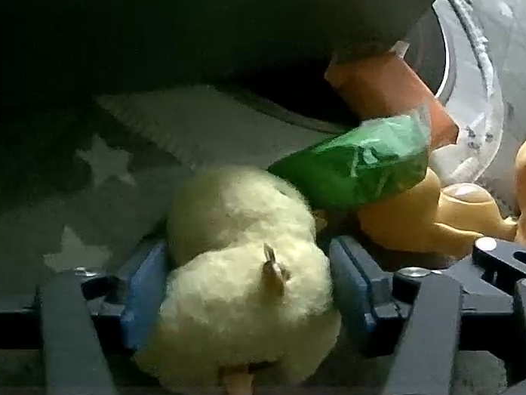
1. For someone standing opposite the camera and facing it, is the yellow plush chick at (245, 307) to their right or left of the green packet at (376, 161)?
Right.
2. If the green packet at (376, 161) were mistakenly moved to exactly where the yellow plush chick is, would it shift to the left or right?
Left.
